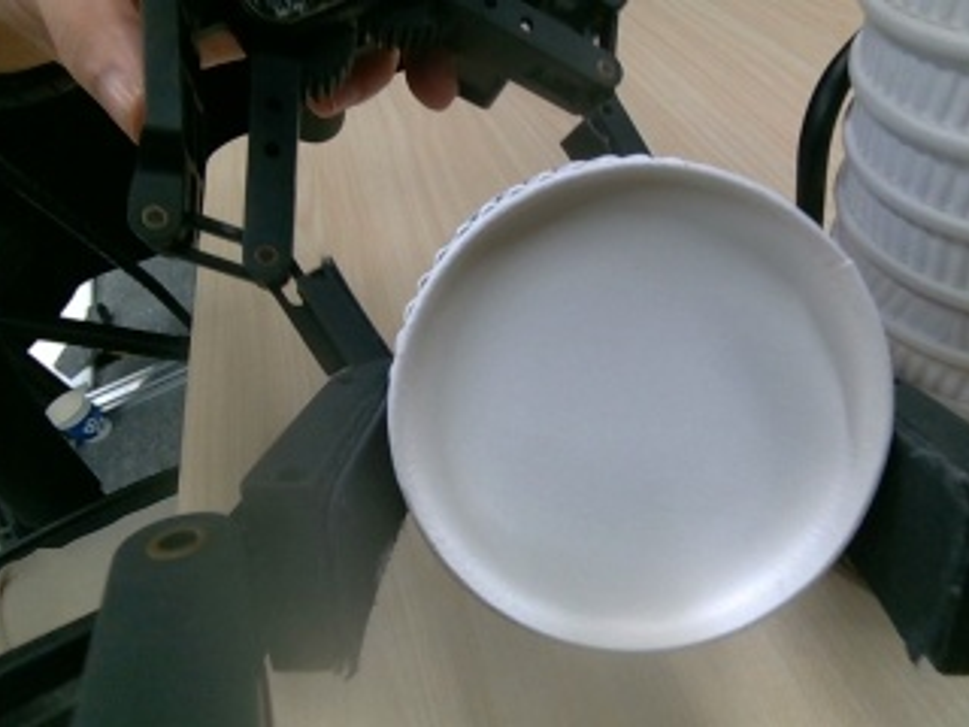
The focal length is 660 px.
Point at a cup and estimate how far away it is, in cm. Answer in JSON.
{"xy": [637, 395], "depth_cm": 8.0}
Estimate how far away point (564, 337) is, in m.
0.080
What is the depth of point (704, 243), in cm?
7.9
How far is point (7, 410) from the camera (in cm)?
45.5
